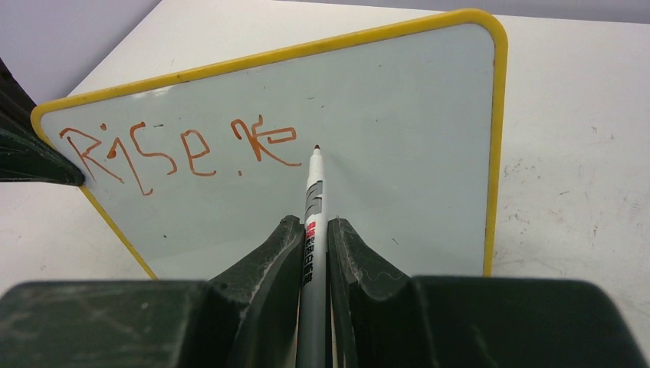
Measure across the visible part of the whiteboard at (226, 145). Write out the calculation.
Actual span ≈ 29.6 cm
Endpoints: (54, 147), (500, 142)
Span in pixels = √((500 - 54)² + (147 - 142)²) = 446 px
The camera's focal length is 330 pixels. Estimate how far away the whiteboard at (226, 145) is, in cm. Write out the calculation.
Distance = focal length × actual span / span in pixels = 330 × 29.6 / 446 = 21.9 cm
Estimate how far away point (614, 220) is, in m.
0.28
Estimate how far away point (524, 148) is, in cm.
33.8
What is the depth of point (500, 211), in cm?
31.2
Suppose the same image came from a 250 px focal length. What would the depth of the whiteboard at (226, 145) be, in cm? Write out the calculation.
Distance = focal length × actual span / span in pixels = 250 × 29.6 / 446 = 16.6 cm
